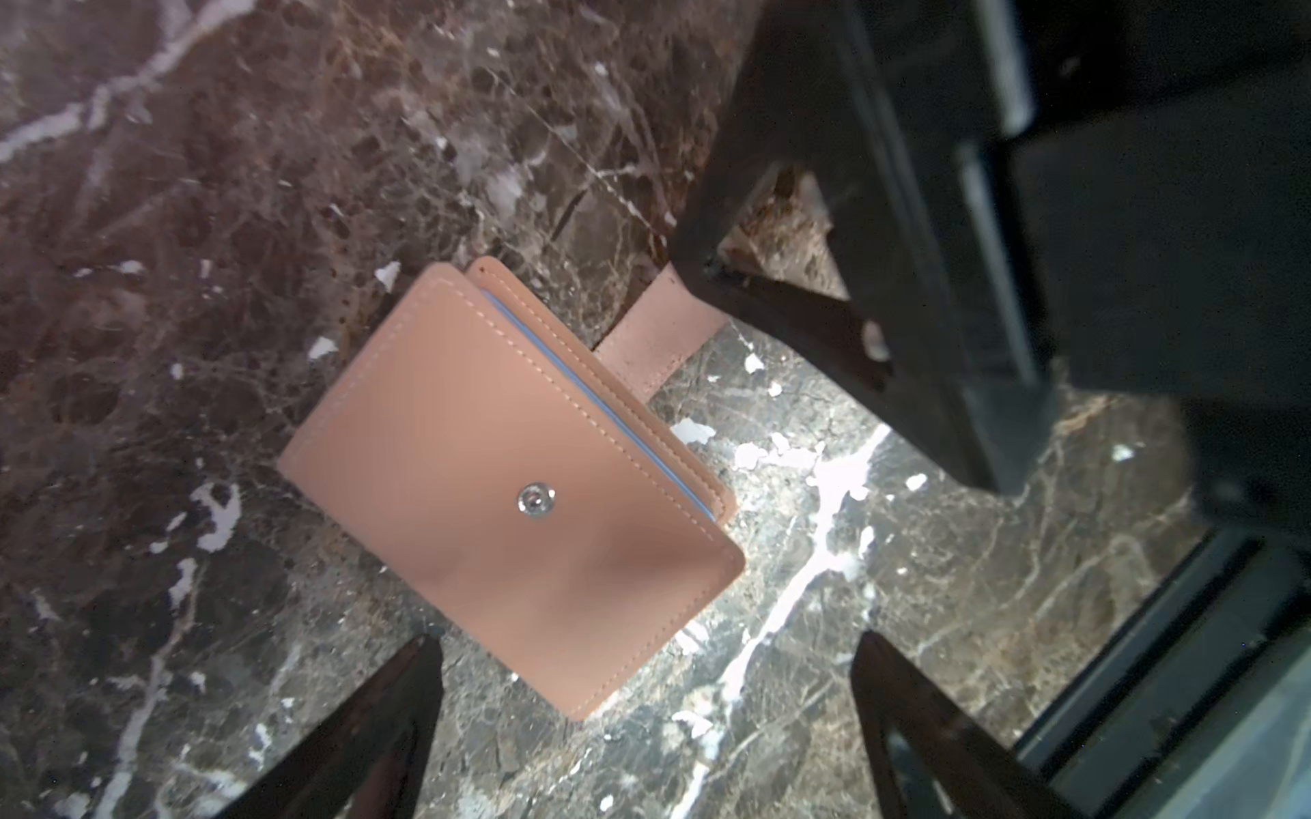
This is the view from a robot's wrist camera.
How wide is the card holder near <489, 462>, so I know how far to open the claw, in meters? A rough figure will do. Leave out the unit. 0.10
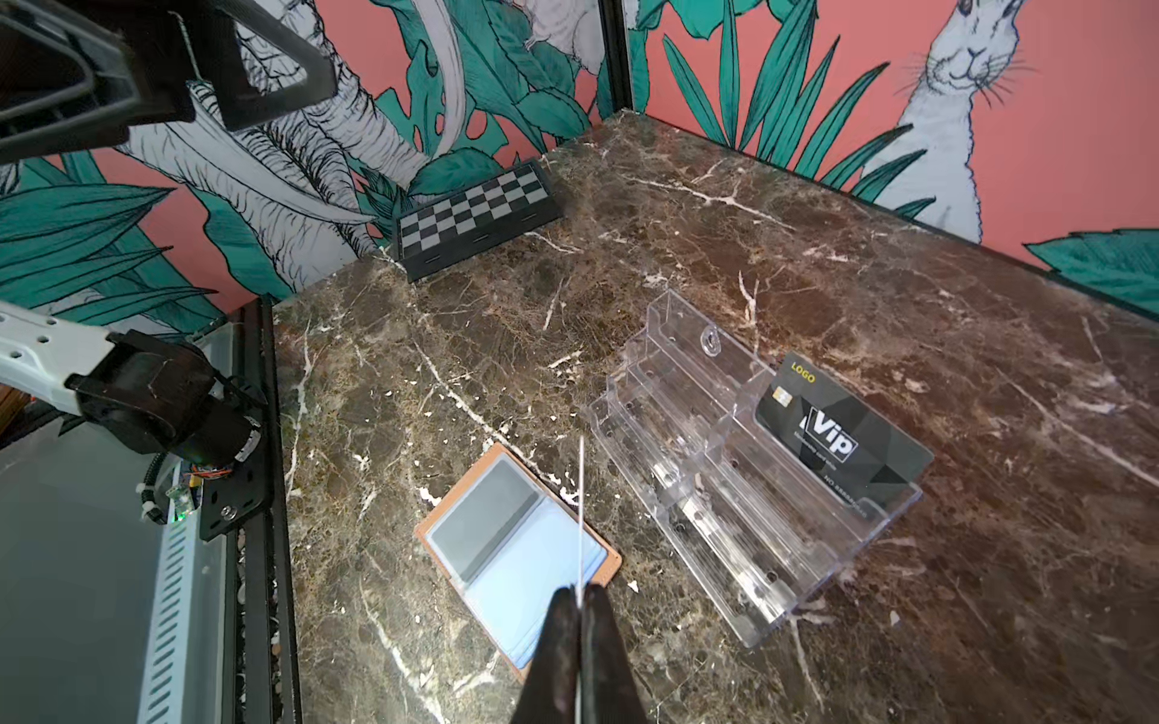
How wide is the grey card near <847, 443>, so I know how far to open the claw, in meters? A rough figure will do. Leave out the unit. 0.05
